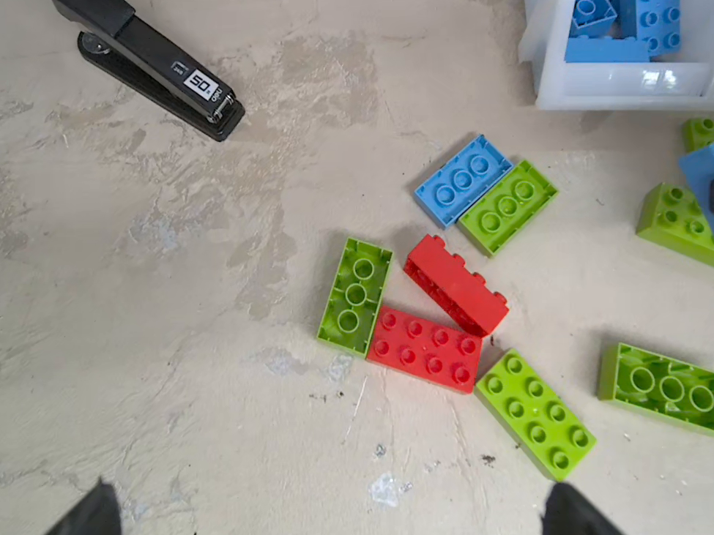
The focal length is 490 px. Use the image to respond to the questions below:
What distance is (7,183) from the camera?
346 mm

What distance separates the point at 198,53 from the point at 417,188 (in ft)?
0.657

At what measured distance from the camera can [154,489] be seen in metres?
0.298

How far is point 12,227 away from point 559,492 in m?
0.378

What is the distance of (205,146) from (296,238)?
98 millimetres

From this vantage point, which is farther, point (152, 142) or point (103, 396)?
point (152, 142)

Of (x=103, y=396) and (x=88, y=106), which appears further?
(x=88, y=106)

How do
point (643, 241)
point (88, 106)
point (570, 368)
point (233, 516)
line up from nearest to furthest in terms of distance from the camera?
point (233, 516) < point (570, 368) < point (643, 241) < point (88, 106)

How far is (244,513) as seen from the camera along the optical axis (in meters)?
0.296

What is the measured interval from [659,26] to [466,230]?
19.6 cm

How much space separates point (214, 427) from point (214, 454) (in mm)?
14

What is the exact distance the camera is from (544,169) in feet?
1.150

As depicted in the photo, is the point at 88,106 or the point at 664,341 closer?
the point at 664,341

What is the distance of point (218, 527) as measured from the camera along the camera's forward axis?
294 millimetres

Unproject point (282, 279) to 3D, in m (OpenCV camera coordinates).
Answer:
(-0.052, 0.006, 0.330)

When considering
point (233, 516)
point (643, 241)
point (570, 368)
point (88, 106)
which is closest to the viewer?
point (233, 516)

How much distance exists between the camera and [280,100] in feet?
1.190

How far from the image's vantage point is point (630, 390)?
0.298m

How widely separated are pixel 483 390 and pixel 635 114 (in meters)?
0.223

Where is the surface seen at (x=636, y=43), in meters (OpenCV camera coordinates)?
(0.189, -0.144, 0.335)

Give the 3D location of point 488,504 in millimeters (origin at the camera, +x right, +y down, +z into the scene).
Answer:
(74, 126, 300)

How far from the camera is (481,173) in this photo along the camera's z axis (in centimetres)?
33.7

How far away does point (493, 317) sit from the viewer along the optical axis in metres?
0.293
